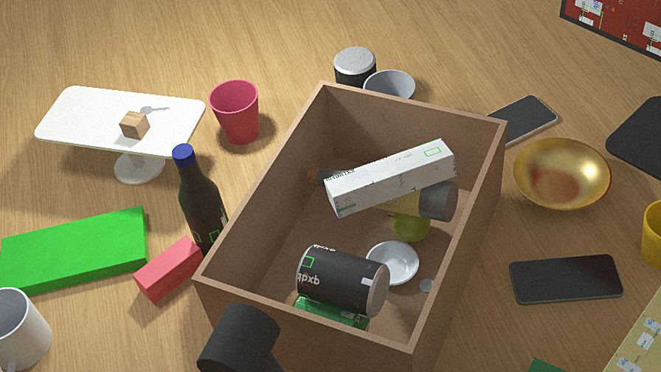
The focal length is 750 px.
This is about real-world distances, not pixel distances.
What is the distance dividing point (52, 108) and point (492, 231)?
0.769 metres

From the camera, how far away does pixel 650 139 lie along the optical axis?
1243 millimetres

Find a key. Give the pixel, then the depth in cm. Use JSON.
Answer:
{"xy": [150, 110], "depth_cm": 125.4}

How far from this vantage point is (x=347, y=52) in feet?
4.318

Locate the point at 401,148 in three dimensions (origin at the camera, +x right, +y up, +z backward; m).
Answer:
(0.115, 0.060, -1.212)

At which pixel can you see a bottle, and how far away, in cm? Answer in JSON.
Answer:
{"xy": [198, 199], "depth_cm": 106.9}

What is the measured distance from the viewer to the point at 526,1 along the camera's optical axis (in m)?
1.535

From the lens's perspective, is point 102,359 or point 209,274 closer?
point 209,274

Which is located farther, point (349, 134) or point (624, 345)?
point (349, 134)

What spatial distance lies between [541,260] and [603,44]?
1.741 feet

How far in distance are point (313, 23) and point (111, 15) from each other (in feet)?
1.515

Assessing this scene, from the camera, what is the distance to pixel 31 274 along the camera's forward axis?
1.176m

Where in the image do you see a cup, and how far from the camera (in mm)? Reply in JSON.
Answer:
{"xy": [235, 100], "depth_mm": 1354}

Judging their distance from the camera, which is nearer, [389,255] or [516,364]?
[516,364]

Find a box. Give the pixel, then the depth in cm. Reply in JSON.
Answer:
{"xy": [390, 177], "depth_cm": 104.0}

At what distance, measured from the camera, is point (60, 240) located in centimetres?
121.5

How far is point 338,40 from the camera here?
1.517 meters

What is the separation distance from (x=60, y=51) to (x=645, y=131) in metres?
1.170

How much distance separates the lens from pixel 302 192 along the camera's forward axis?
1211mm

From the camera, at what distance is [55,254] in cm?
119.8

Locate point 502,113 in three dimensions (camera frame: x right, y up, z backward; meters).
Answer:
(0.303, 0.128, -1.321)
